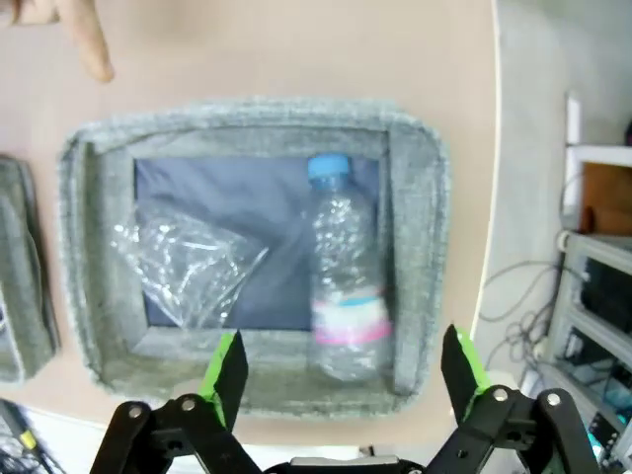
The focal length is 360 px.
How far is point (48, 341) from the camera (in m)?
0.313
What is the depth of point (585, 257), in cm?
109.1
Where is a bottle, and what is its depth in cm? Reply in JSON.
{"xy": [350, 316], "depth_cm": 29.9}
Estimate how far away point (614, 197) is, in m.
1.138
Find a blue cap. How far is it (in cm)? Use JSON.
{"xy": [323, 165], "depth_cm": 28.3}
